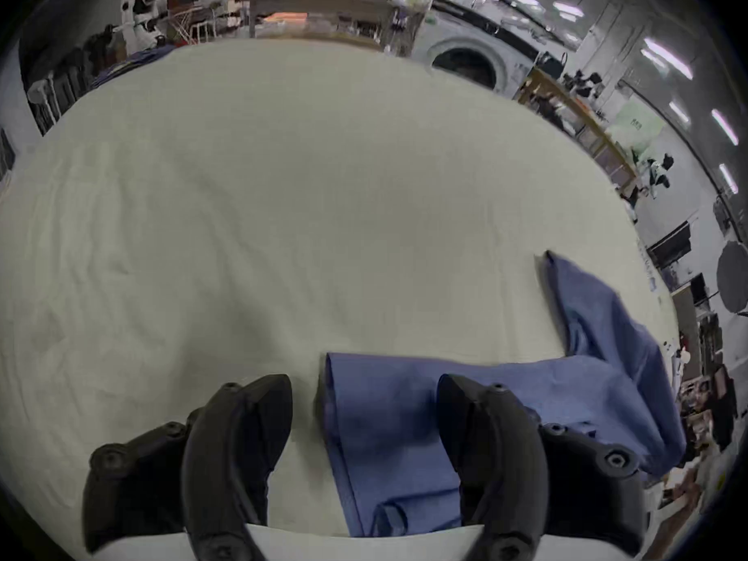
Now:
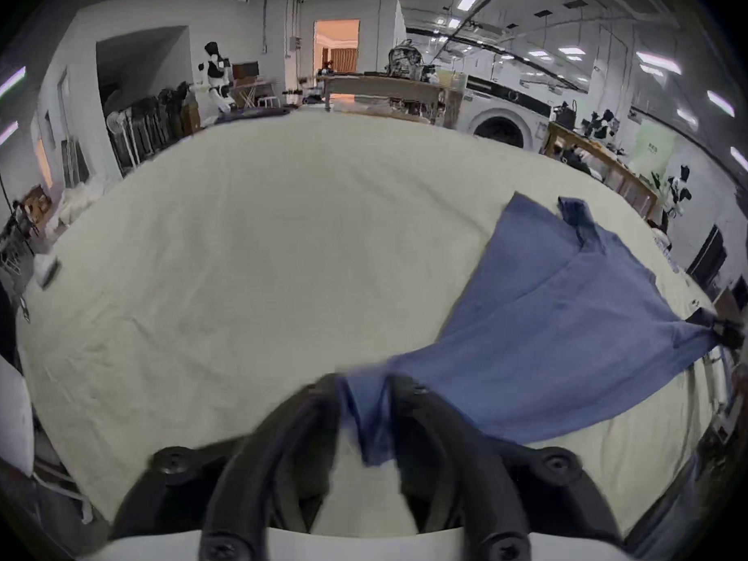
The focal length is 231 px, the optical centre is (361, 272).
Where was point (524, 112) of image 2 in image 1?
[502, 49]
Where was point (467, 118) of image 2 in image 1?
[426, 43]
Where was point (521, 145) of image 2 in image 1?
[492, 84]
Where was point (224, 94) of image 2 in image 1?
[151, 28]
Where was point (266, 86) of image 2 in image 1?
[204, 11]
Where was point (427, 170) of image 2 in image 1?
[269, 153]
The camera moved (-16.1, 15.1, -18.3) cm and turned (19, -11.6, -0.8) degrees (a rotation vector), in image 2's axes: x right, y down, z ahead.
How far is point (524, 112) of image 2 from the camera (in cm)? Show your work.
In image 1: (502, 49)
Lens distortion: too large to triangulate
Depth by eye ≈ 93.8 cm
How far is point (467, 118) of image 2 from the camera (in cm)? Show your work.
In image 1: (426, 43)
Lens distortion: too large to triangulate
Depth by eye ≈ 108.9 cm
